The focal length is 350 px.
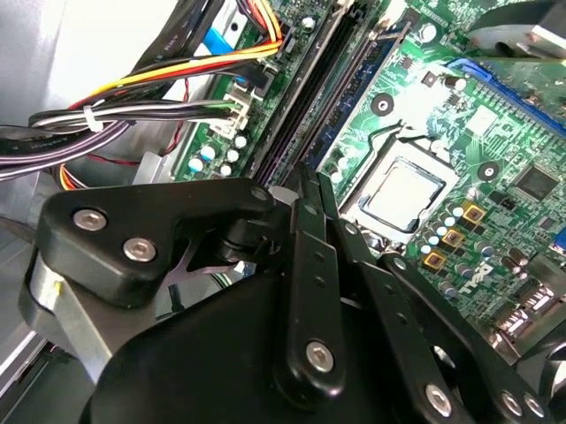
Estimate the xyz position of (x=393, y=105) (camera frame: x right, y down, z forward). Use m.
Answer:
(0.059, -0.054, 0.184)

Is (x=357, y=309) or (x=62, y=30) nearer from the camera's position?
(x=357, y=309)

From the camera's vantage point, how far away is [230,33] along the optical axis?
0.173 m

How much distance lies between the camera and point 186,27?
0.404 feet

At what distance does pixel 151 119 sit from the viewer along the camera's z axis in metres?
0.137

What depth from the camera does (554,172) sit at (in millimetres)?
200

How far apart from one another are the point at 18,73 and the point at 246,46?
0.132 m

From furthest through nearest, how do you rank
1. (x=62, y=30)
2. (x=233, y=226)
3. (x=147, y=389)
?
(x=62, y=30) → (x=233, y=226) → (x=147, y=389)

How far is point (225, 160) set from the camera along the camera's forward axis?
0.618 feet

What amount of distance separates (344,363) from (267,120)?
0.467ft

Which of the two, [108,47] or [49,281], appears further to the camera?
[108,47]

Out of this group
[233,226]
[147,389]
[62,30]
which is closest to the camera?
[147,389]

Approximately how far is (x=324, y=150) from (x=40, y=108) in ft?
0.547

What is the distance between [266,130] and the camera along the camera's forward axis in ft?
0.591

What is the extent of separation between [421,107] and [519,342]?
178 mm

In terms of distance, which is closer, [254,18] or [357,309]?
[357,309]

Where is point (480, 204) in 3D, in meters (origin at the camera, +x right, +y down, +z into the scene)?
(0.119, -0.003, 0.209)

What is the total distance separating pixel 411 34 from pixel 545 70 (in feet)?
0.218

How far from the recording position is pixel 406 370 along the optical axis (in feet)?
0.231

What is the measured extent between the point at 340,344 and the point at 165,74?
11.1cm

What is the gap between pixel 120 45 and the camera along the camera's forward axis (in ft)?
0.615

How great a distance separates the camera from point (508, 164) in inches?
7.81

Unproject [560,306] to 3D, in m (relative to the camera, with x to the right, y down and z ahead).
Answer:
(0.180, 0.064, 0.224)
